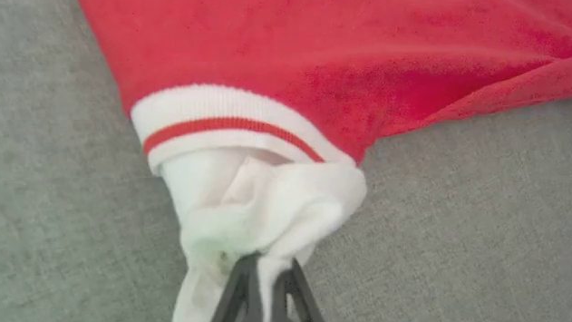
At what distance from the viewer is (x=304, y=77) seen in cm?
15.2

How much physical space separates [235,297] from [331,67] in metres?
0.099

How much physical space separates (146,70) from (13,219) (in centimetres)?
5.5

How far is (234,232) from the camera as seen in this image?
9.7 centimetres

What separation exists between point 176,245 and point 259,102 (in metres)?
0.048

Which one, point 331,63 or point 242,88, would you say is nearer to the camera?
point 242,88

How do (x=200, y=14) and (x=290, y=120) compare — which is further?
(x=200, y=14)

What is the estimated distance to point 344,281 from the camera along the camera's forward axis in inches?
5.94

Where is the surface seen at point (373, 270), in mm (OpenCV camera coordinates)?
(31, 39, 158)

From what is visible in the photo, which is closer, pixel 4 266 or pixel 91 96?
pixel 4 266

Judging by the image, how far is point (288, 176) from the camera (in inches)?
3.92

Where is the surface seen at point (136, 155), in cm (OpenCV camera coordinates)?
(-4.5, -0.1, 13.3)

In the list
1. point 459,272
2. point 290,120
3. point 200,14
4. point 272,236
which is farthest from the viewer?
point 459,272

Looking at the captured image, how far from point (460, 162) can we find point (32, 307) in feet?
0.563

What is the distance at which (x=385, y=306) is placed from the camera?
6.12 inches

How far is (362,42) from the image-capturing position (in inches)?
7.23

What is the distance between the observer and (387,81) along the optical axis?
0.578 ft

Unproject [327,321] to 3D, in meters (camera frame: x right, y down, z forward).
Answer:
(0.013, 0.053, 0.143)

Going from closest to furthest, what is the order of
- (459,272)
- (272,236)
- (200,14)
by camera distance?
(272,236) → (200,14) → (459,272)

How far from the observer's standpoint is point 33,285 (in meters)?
0.109

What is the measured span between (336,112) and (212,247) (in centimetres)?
7.8

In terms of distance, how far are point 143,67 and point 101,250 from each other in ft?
0.180

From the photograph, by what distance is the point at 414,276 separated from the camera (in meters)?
0.167
